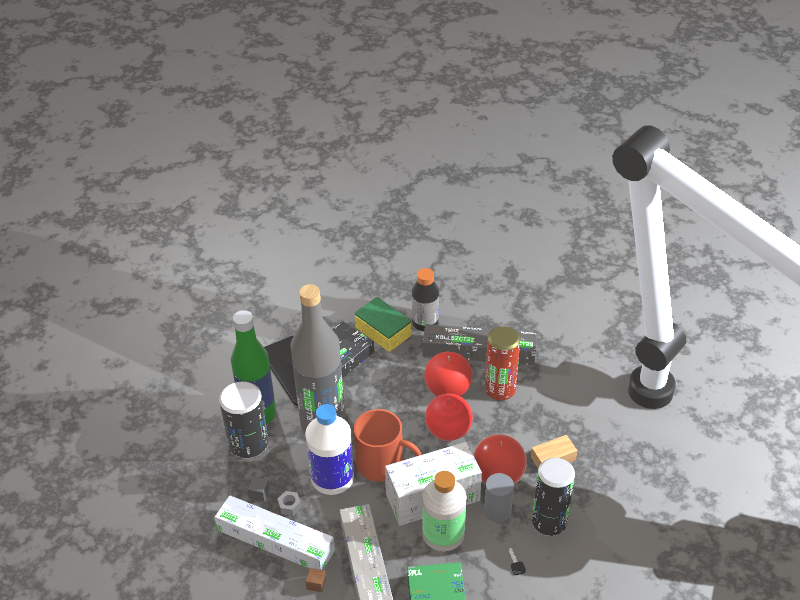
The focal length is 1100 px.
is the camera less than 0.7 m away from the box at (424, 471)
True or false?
False

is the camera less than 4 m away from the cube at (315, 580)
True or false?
True

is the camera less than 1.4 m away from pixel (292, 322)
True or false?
False

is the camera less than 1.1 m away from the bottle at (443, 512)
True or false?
False

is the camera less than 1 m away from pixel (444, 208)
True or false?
False

